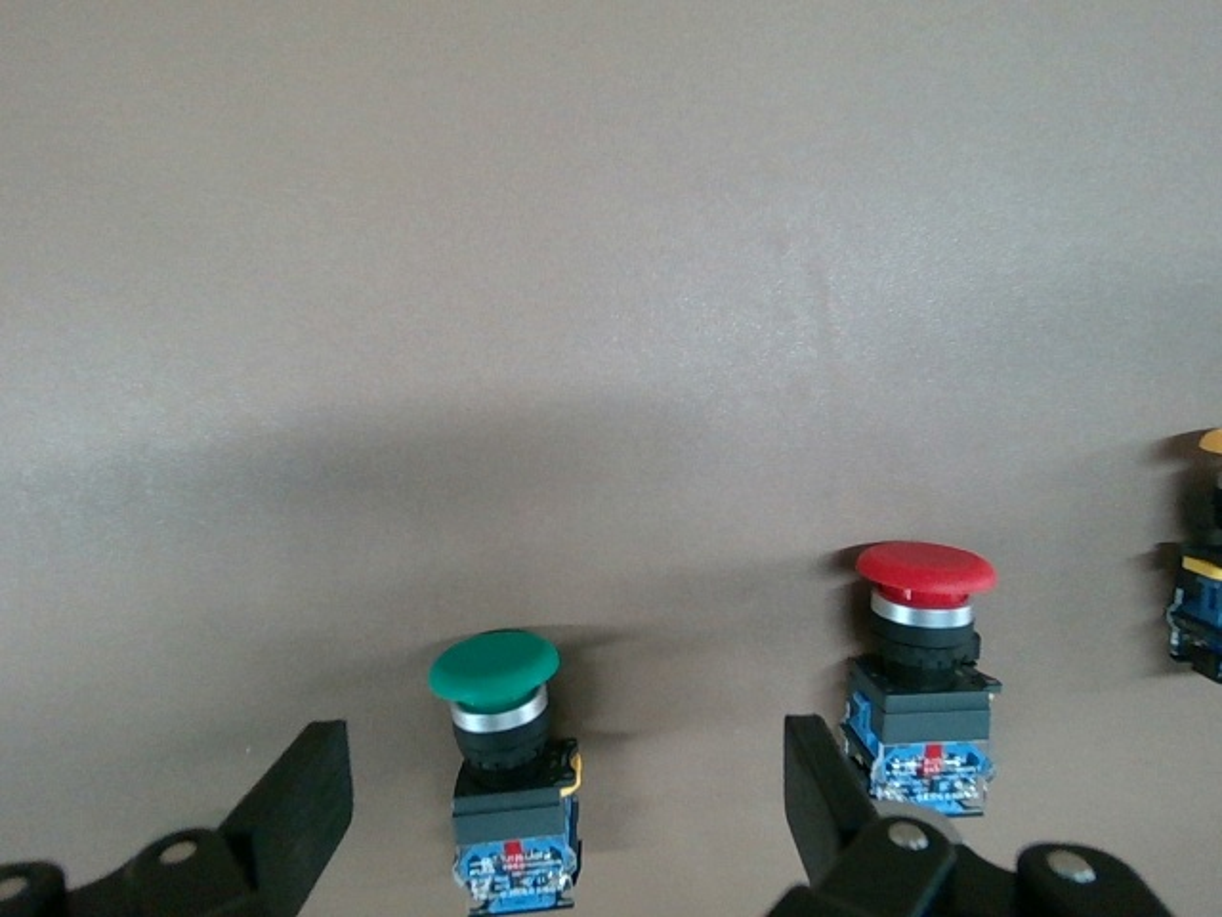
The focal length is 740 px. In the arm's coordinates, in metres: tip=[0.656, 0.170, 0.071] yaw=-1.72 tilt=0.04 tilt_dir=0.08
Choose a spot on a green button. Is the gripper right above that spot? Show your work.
Green button: pixel (489, 673)
Spot straight below the gripper: (581, 628)
Gap right in the picture ≈ -0.025 m
Gap up in the picture ≈ -0.006 m
Picture right, in the arm's axes = (cos(yaw), sin(yaw)) = (cos(-1.72), sin(-1.72)) = (-0.149, -0.989)
Picture up, in the arm's axes = (-sin(yaw), cos(yaw)) = (0.989, -0.149)
Move = gap right × picture right + gap up × picture up = -0.025 × (-0.149, -0.989) + (-0.006) × (0.989, -0.149) = (-0.002, 0.026) m
Target = tip + move = (0.656, 0.170) + (-0.002, 0.026) = (0.654, 0.196) m
Distance to move = √((-0.002)² + 0.026²) = 0.026 m
Lined up (within 0.02 m)? 0.026 ≥ 0.02, so no
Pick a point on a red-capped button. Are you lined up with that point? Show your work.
Red-capped button: pixel (919, 574)
Spot straight below the gripper: (581, 628)
Gap right in the picture ≈ 0.098 m
Gap up in the picture ≈ 0.023 m
Picture right, in the arm's axes = (cos(yaw), sin(yaw)) = (cos(-1.72), sin(-1.72)) = (-0.149, -0.989)
Picture up, in the arm's axes = (-sin(yaw), cos(yaw)) = (0.989, -0.149)
Move = gap right × picture right + gap up × picture up = 0.098 × (-0.149, -0.989) + 0.023 × (0.989, -0.149) = (0.008, -0.100) m
Target = tip + move = (0.656, 0.170) + (0.008, -0.100) = (0.664, 0.070) m
Distance to move = √(0.008² + (-0.100)²) = 0.100 m
Lined up (within 0.02 m)? 0.100 ≥ 0.02, so no
